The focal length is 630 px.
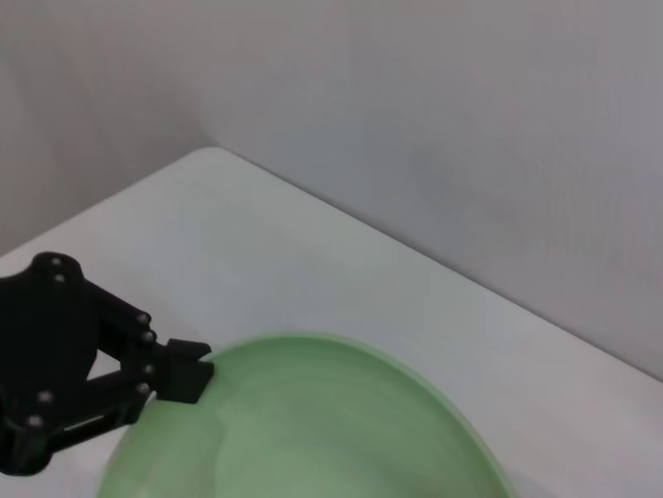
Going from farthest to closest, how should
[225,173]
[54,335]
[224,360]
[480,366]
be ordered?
[225,173] → [480,366] → [224,360] → [54,335]

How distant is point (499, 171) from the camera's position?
1.462 ft

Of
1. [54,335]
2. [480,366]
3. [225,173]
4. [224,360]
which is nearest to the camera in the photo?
[54,335]

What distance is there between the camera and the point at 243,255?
609 millimetres

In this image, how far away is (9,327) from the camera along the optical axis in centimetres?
23.6

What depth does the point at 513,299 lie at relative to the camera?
0.519 meters

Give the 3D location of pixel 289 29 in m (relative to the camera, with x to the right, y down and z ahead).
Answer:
(-0.040, -0.182, 0.520)

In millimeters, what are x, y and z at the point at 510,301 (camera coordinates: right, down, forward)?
(142, 42, 522)

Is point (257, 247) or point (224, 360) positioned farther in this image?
point (257, 247)

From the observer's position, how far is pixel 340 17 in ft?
1.524

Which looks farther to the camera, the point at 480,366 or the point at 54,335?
the point at 480,366

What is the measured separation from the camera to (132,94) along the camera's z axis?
0.860 m

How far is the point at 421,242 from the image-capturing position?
571 millimetres

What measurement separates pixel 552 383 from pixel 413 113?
221 mm

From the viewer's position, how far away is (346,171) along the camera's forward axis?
591 mm

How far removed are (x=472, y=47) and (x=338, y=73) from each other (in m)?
0.143

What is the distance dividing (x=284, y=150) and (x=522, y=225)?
0.284m

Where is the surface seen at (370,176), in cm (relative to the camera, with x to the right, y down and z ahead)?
(2.9, -6.7, 56.8)

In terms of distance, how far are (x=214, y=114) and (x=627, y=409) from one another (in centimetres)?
51.6

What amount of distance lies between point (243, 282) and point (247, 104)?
0.640ft

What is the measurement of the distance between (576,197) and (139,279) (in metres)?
0.401

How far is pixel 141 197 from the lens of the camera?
713mm
